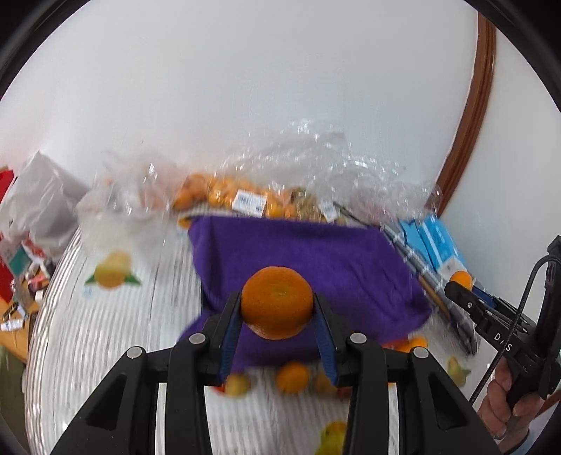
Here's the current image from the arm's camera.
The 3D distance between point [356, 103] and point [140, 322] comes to 558 millimeters.
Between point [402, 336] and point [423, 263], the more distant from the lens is point [423, 263].
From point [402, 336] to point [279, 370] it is 186 millimeters.
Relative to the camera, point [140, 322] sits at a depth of 195 millimeters.
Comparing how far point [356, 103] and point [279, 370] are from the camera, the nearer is point [279, 370].
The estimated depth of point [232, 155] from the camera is 399 millimeters.
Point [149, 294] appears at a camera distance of 226 millimeters.
